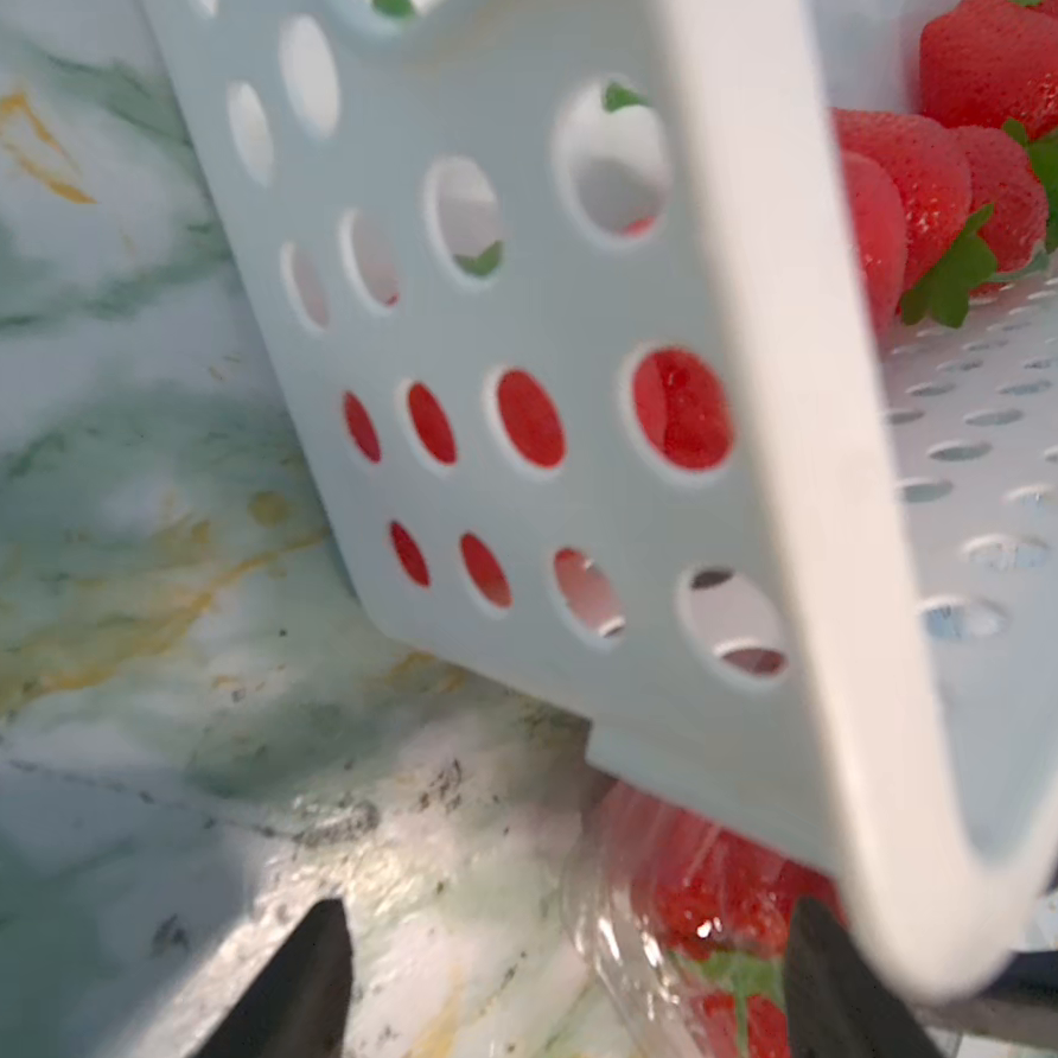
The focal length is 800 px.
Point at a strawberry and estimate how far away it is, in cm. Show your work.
Pixel: (898, 140)
Opposite edges: (881, 113), (950, 246)
Size in the image = sqrt((950 - 881)**2 + (246 - 113)**2) = 150 px
Real size ~ 3.0 cm
Depth = focal length * real size / size in the image = 800 * 3.0 / 150 = 16.0 cm
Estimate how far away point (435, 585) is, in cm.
9.0
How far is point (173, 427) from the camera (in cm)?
9.6
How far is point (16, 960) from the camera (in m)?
0.085
